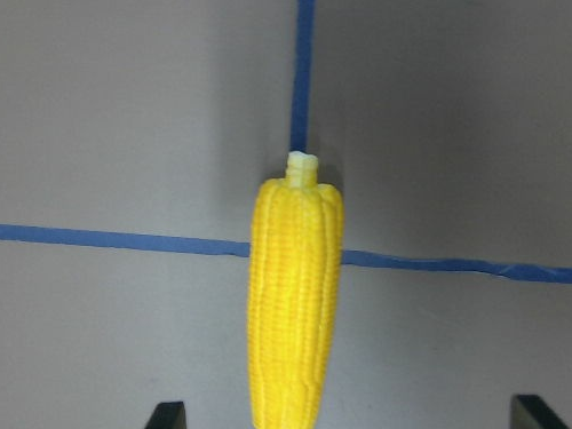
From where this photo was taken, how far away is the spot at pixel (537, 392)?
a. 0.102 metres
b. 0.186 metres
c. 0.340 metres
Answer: c. 0.340 metres
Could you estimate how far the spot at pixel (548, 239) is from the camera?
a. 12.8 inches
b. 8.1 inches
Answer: a. 12.8 inches
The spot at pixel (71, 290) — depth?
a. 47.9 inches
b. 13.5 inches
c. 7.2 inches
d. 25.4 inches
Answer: b. 13.5 inches
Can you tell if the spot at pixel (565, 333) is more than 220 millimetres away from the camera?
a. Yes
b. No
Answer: a. Yes
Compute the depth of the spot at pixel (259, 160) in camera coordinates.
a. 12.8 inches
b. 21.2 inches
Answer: a. 12.8 inches
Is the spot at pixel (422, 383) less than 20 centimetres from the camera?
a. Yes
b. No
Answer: b. No
